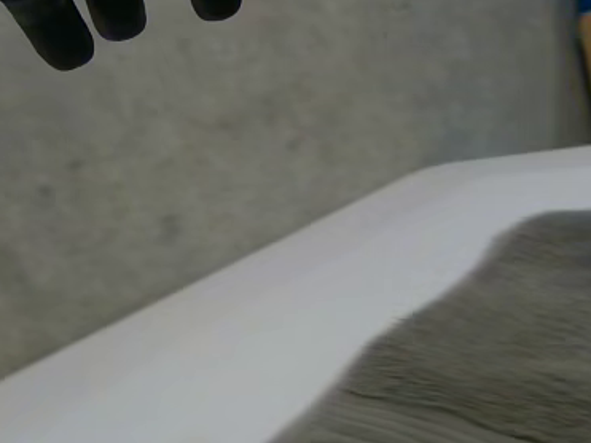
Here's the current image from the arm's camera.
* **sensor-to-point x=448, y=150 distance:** 1004mm
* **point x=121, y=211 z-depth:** 667mm
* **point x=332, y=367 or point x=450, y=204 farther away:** point x=450, y=204
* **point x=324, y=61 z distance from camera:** 849mm
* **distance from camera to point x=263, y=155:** 782mm
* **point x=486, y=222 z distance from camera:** 556mm
